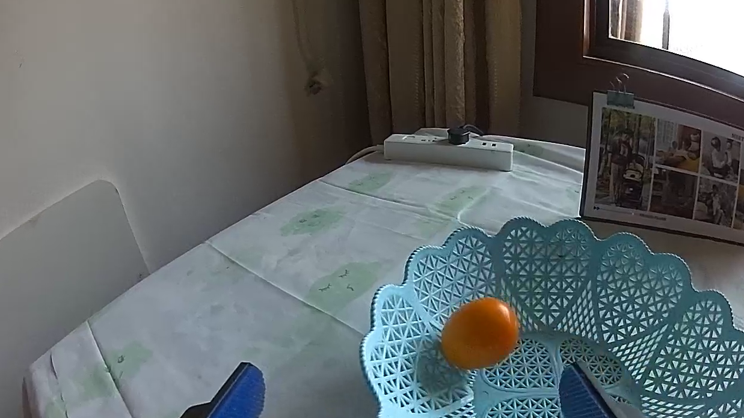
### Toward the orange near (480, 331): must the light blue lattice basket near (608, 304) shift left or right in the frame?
left

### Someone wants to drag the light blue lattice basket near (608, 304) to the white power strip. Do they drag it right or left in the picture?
left

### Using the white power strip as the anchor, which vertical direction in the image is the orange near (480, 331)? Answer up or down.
down

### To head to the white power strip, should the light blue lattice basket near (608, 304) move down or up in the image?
up

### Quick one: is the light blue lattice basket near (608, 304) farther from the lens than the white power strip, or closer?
closer

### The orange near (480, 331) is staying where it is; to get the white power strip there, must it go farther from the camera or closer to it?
closer

